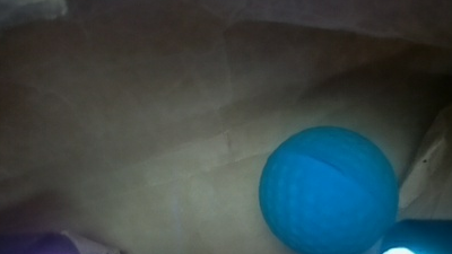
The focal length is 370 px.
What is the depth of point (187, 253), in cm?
13.3
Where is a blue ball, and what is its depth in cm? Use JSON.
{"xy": [328, 184], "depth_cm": 9.8}
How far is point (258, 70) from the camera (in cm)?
12.7
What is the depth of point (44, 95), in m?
0.112
